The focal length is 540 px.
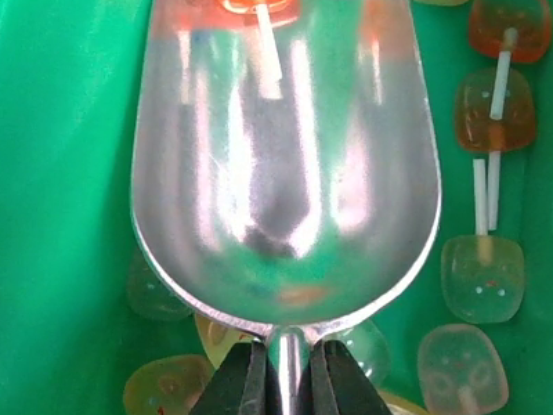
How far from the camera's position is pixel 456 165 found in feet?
0.457

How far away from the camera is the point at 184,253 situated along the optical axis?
102 mm

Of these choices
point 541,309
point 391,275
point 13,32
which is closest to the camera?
point 13,32

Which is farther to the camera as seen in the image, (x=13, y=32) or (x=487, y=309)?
(x=487, y=309)

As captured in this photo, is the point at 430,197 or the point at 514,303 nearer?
the point at 430,197

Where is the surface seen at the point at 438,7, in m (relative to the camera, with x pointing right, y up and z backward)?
(0.043, 0.053, -0.141)

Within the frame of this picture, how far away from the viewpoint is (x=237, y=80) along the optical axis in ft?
0.389

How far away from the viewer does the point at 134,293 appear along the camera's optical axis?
0.133m

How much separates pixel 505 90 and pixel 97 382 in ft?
0.393

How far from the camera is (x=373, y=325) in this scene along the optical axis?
134mm

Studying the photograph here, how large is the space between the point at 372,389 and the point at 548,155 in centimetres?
8.3

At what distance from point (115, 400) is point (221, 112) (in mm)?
72

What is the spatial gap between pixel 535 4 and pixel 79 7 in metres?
0.109

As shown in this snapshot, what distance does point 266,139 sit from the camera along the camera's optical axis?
0.116m

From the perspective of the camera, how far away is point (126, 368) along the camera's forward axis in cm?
13.4

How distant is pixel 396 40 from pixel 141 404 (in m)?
0.102

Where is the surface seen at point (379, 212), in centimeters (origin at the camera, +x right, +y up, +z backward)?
(2.0, -0.1, -10.6)

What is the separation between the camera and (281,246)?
0.109 meters

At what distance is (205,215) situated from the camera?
0.353 ft

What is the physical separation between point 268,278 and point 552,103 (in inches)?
3.25

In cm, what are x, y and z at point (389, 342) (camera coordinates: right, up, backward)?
(2.8, -3.3, -13.7)

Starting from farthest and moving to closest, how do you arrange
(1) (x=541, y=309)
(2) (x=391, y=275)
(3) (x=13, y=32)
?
(1) (x=541, y=309), (2) (x=391, y=275), (3) (x=13, y=32)
